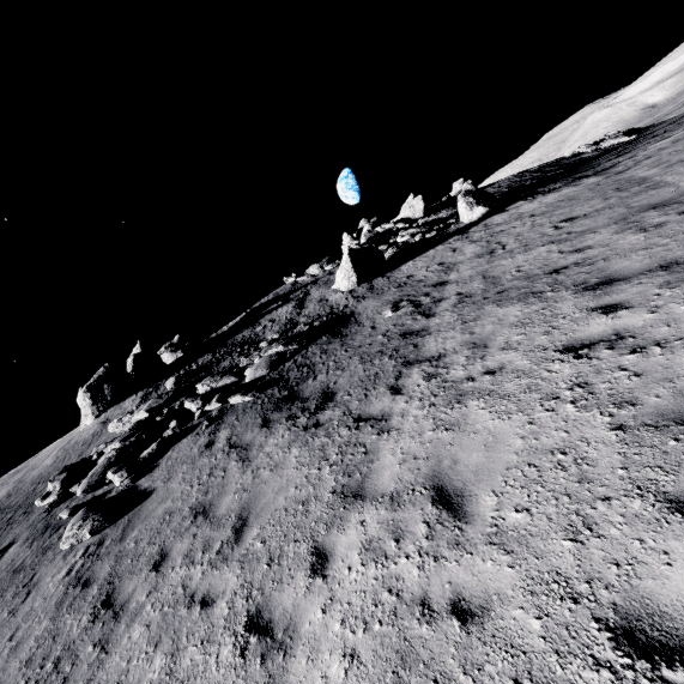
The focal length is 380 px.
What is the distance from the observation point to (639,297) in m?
5.98

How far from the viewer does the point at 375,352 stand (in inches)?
445

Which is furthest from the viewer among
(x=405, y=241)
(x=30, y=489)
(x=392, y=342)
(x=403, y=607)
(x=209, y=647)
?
(x=405, y=241)

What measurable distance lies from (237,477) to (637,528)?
759 centimetres

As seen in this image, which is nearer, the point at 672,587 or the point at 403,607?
the point at 672,587

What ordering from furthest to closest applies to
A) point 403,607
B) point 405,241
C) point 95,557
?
point 405,241 > point 95,557 > point 403,607

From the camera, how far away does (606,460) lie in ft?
12.4

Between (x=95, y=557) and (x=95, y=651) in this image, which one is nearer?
(x=95, y=651)

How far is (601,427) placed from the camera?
4.20 meters

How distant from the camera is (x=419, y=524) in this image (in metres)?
4.55

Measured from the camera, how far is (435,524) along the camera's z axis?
14.4ft

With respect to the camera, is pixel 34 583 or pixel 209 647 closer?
pixel 209 647

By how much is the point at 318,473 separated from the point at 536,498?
13.5ft

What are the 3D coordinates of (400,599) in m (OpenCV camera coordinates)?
(0.59, 2.62, 3.82)

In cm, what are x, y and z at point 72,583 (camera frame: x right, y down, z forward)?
(-585, 525, 804)

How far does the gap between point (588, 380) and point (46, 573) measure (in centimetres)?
1231

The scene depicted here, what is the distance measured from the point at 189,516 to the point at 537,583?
729 centimetres

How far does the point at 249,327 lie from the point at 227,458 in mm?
13155

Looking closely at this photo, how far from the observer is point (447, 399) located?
22.3 feet

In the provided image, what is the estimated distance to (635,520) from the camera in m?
3.12

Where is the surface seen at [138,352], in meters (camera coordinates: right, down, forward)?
(-11.94, 0.67, 22.21)

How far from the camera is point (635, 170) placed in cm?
1467

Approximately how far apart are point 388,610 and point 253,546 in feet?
10.1
